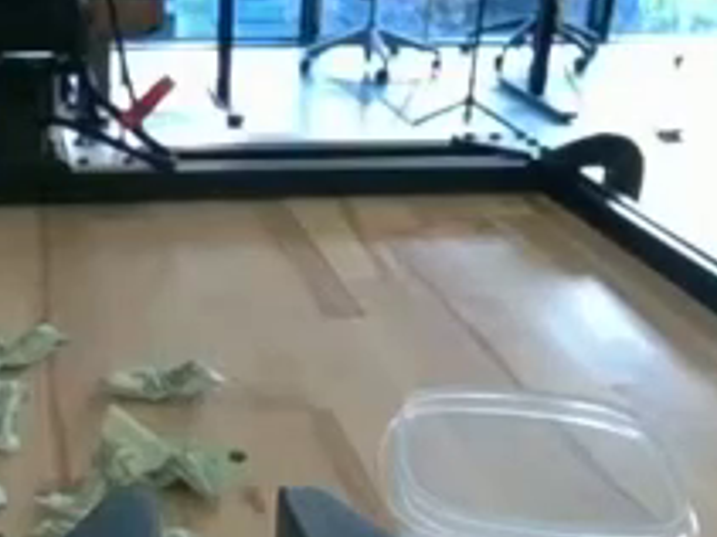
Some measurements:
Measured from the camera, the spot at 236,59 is 440.3 cm away.
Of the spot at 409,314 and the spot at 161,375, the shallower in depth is the spot at 161,375.
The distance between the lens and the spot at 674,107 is 428.8 cm.
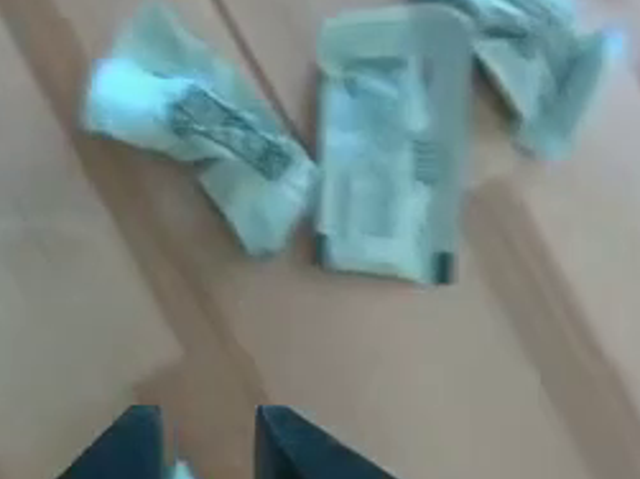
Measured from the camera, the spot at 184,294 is 17.0 cm away.
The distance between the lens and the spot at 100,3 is 17.7 cm.
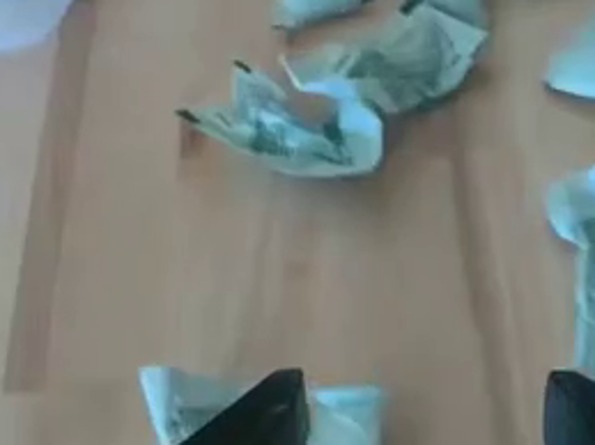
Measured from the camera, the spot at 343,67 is 17.4 cm away.
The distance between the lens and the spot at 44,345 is 18.7 cm.
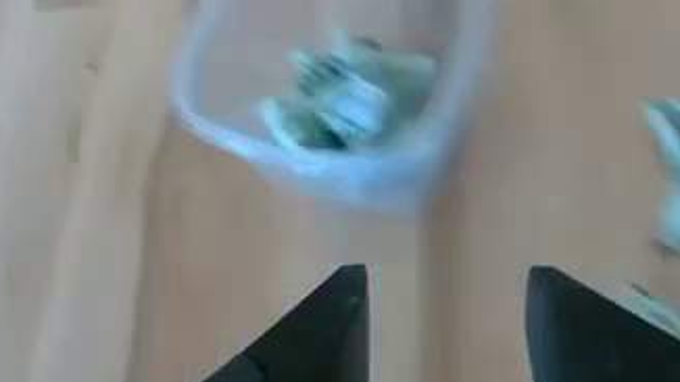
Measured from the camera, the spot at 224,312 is 22.5 cm away.
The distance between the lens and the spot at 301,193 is 23.5 cm.
